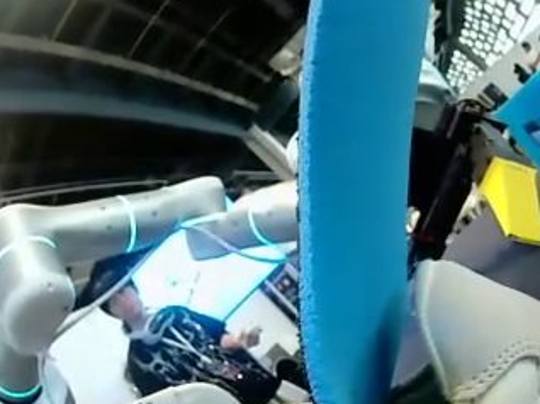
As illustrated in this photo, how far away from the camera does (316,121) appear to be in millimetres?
84

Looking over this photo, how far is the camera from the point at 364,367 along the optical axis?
0.092m

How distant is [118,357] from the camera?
2.911m

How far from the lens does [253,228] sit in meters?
0.585

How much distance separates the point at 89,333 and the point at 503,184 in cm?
359.1

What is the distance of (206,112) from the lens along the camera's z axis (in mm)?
6231

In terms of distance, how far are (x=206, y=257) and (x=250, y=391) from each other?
99.2 centimetres

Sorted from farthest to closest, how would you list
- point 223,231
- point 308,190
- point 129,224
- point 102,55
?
point 102,55 > point 223,231 > point 129,224 > point 308,190

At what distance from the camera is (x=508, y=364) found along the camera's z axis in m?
0.067

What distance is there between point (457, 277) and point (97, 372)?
11.171ft

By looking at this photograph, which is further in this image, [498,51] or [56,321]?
[498,51]

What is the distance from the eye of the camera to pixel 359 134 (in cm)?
9.0

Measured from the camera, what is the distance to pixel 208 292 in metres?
2.138

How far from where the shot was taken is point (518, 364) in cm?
6.6

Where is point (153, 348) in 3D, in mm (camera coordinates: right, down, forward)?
(-577, 652, 1534)

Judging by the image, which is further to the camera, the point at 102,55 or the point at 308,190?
the point at 102,55

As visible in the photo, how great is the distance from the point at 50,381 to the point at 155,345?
1.073 metres

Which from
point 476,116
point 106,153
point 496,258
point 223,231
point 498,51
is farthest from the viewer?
point 498,51

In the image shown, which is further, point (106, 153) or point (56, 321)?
point (106, 153)

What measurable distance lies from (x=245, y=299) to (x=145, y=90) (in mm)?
4164

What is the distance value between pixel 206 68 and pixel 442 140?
19.796 ft

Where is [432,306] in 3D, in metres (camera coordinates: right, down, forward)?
(0.042, 0.026, 0.083)

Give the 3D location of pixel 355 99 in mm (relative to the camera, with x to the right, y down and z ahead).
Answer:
(21, -27, 89)
